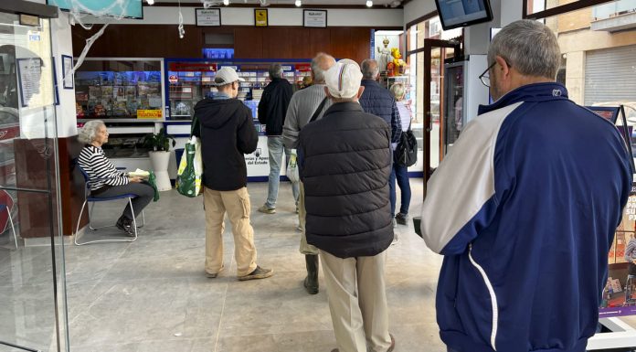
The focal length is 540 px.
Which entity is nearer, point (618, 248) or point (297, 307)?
point (618, 248)

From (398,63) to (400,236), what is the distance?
3.36 metres

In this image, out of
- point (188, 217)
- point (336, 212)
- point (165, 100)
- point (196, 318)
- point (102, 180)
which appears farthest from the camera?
point (165, 100)

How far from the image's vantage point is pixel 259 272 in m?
4.28

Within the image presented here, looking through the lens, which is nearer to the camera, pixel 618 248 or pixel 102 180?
pixel 618 248

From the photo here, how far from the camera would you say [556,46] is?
1481mm

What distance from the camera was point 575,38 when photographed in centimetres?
491

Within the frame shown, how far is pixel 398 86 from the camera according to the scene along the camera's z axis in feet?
20.3

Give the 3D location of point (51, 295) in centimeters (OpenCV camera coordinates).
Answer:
(-145, 65, 295)

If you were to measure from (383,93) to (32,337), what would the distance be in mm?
3272

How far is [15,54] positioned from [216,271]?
7.32ft

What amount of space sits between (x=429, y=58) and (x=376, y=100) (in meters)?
1.64

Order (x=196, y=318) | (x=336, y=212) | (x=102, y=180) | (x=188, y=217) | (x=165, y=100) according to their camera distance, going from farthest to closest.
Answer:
(x=165, y=100) → (x=188, y=217) → (x=102, y=180) → (x=196, y=318) → (x=336, y=212)

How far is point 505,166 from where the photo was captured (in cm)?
140

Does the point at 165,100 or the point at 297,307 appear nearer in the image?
the point at 297,307

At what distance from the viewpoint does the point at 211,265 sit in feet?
14.1

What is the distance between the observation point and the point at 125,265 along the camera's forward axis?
469 cm

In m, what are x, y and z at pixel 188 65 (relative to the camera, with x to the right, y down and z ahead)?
(-2.10, -1.80, 8.79)

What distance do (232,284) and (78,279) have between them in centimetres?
128

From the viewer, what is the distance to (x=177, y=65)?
877 centimetres

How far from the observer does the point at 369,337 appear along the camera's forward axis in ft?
9.27

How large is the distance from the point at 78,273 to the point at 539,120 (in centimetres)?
413

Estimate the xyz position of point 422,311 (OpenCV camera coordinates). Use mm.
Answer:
(703, 909, 3631)
